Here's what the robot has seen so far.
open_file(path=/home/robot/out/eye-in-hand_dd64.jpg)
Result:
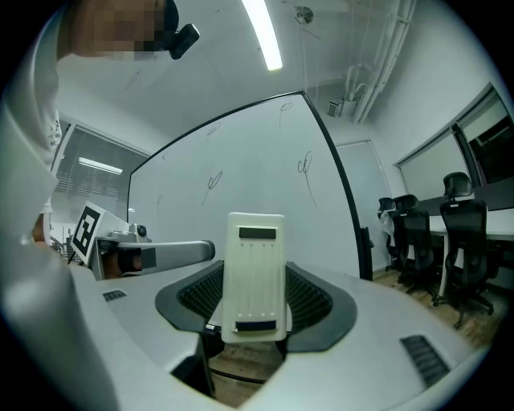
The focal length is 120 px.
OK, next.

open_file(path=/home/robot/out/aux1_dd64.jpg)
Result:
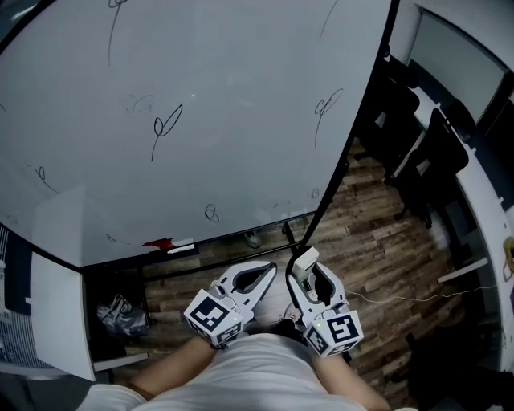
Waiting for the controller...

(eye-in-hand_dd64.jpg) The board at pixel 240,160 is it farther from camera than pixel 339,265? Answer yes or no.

yes

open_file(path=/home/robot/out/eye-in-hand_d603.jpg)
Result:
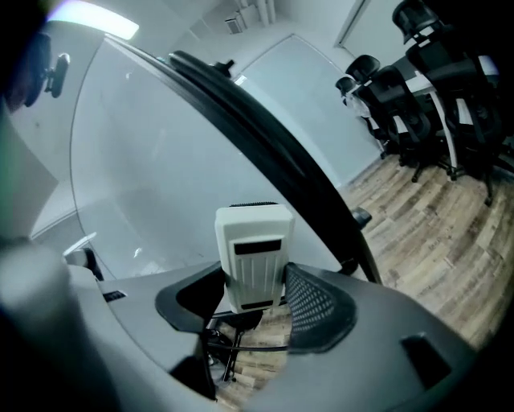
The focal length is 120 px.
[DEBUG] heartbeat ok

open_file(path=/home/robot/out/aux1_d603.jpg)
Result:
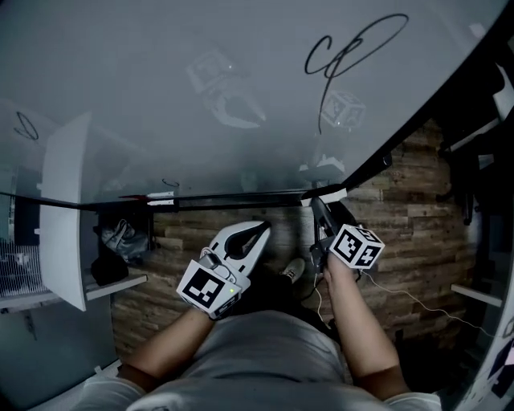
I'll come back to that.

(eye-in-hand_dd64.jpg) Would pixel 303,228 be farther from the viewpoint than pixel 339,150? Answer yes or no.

no

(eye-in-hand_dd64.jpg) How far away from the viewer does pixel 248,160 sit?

16 inches

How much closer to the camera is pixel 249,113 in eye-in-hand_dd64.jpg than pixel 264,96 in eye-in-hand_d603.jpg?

39 inches

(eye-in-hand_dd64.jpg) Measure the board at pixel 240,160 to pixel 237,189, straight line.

4 inches

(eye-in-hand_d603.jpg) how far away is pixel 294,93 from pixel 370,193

66 inches

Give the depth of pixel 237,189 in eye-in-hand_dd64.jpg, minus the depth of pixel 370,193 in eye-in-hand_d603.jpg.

-29 inches

